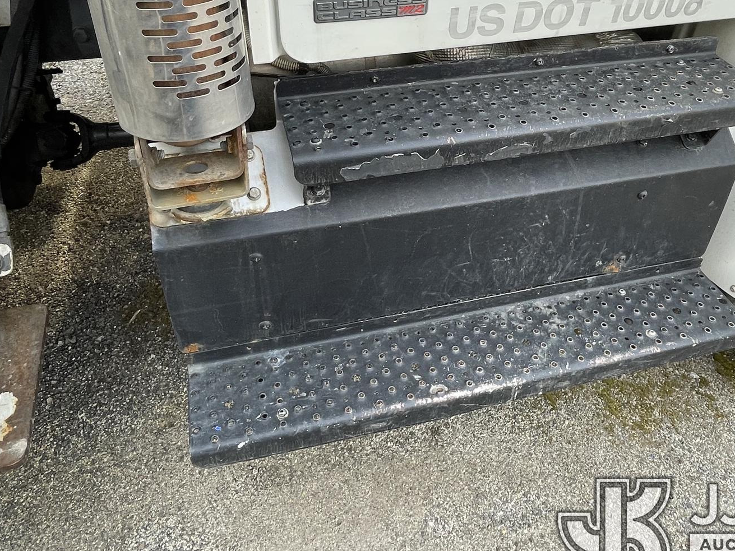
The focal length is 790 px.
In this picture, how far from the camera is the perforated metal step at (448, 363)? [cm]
110.1
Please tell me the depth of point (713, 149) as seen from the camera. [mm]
1145
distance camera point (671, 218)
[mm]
1177
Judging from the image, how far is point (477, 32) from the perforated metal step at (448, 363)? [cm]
45.3
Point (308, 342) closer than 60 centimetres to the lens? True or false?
False.
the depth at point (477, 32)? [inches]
40.2
